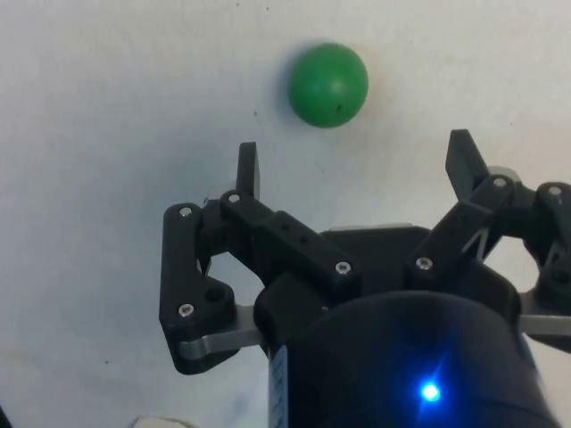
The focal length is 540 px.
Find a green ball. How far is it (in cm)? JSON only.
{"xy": [327, 83], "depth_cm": 28.0}
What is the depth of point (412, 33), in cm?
30.0
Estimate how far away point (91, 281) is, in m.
0.428
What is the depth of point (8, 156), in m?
0.355
